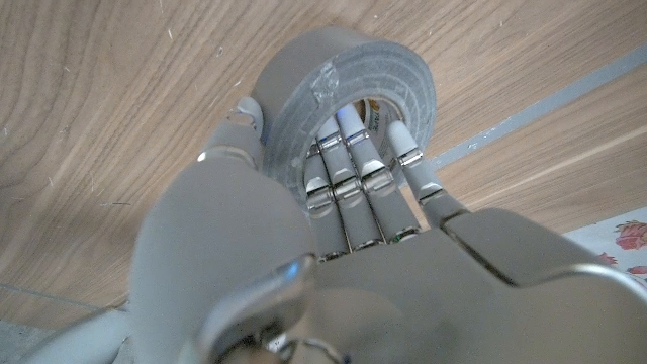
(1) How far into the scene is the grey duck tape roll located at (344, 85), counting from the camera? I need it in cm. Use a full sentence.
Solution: Along the camera's viewing axis, the grey duck tape roll located at (344, 85) is 10.7 cm out.
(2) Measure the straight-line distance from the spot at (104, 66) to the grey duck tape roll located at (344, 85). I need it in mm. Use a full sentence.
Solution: distance from the spot at (104, 66) to the grey duck tape roll located at (344, 85) is roughly 205 mm
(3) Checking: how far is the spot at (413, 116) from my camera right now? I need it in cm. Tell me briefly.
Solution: The spot at (413, 116) is at a depth of 13.4 cm.
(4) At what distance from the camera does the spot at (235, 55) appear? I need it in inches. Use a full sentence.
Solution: Measured from the camera, the spot at (235, 55) is 7.0 in away.
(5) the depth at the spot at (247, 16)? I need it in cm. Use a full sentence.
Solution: From where the picture was taken, the spot at (247, 16) is about 16.2 cm away.
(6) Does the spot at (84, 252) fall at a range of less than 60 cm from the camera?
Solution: yes
